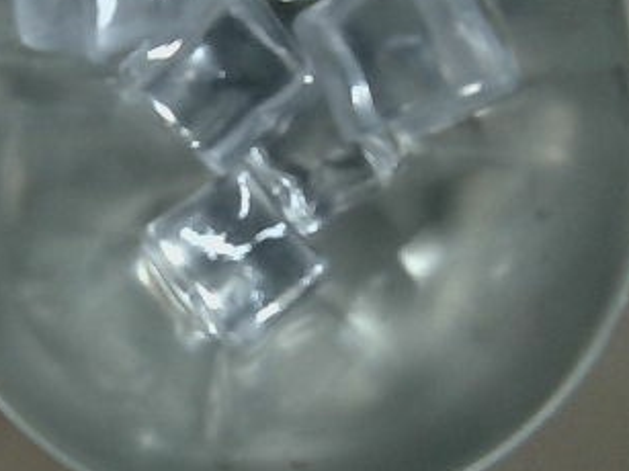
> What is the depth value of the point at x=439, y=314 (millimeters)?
approximately 152 millimeters
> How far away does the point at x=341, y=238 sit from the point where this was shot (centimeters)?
approximately 15.2 centimeters
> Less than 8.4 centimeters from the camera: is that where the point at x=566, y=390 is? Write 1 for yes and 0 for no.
0
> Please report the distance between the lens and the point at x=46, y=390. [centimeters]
approximately 13.7 centimeters
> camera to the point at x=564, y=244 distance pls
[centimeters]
approximately 15.0 centimeters
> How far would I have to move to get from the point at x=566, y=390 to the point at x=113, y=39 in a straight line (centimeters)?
approximately 8.6 centimeters
